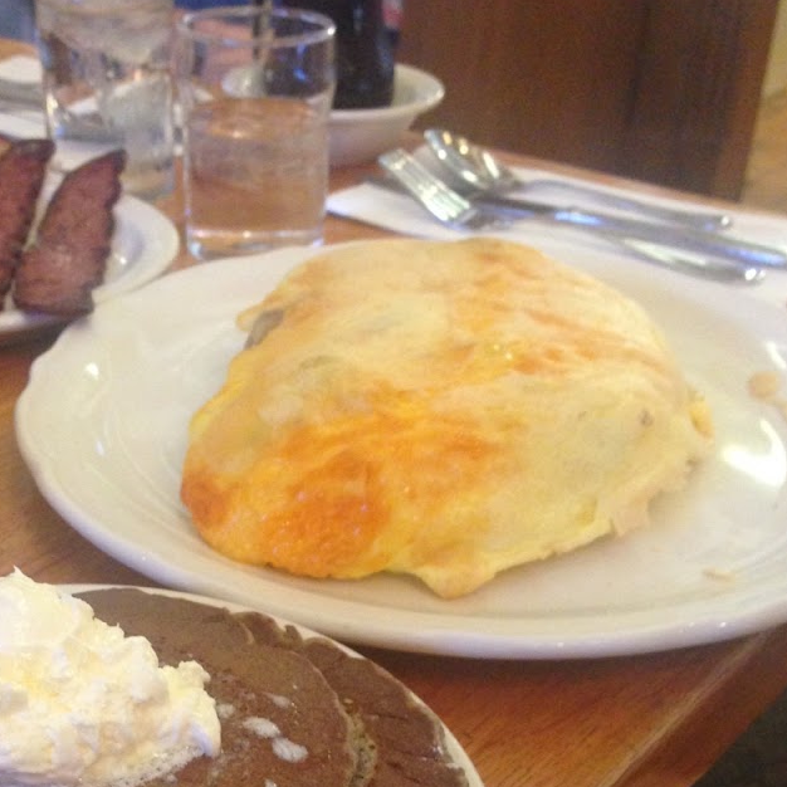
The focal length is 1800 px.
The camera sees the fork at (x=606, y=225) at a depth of 73.7 centimetres.
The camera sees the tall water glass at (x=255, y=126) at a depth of 70.4 centimetres.
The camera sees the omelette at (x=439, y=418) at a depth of 53.7 centimetres.
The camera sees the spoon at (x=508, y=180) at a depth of 79.7 centimetres.
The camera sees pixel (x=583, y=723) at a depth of 49.1 centimetres.
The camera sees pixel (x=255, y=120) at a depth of 70.6 centimetres.
